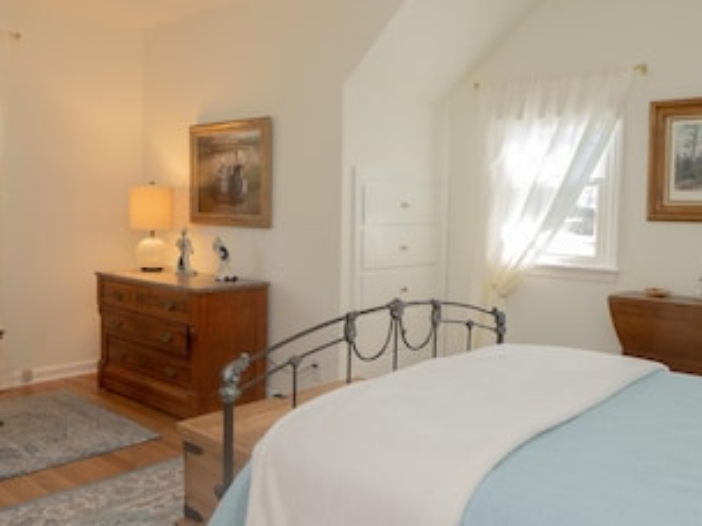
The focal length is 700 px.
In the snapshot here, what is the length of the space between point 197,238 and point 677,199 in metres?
3.24

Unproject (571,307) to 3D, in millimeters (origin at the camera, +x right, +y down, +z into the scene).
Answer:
(1380, 281, 4331)

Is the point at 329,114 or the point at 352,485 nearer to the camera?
the point at 352,485

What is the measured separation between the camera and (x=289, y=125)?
14.5 ft

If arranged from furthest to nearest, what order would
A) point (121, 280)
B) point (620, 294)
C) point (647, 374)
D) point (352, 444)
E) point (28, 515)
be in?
1. point (121, 280)
2. point (620, 294)
3. point (28, 515)
4. point (647, 374)
5. point (352, 444)

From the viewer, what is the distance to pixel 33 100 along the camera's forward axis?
4.93 metres

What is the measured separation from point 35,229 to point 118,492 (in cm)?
253

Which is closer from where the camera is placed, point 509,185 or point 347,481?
point 347,481

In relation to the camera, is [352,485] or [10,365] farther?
[10,365]

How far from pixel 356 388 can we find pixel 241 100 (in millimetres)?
3151

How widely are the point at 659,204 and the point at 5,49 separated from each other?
4.31m

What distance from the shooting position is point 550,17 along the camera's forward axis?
432 cm

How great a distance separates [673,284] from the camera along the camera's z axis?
3947mm

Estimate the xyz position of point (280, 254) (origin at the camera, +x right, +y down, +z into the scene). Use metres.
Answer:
(-0.46, -0.05, 4.55)

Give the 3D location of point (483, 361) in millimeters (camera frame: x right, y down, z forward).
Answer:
(474, 349, 2475)

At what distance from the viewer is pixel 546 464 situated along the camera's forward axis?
1601 mm

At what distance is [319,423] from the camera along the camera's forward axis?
1805 mm

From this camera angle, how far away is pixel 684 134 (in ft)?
12.7

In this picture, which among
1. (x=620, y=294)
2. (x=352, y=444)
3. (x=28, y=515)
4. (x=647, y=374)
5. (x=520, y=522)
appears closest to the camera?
(x=520, y=522)

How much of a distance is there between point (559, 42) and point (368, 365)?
236 centimetres

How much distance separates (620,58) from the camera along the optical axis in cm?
408

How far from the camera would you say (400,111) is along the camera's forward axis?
4.51 m

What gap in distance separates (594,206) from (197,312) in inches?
98.8
